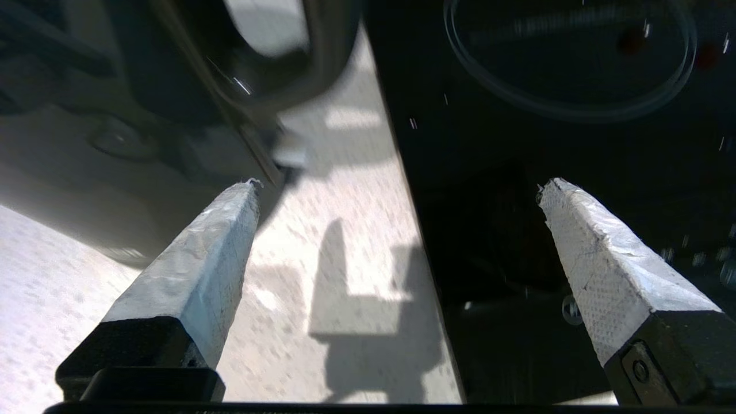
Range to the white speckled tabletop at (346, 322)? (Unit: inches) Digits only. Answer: 8.1
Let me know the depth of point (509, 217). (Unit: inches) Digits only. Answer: 8.7
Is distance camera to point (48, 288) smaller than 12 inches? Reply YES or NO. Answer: YES
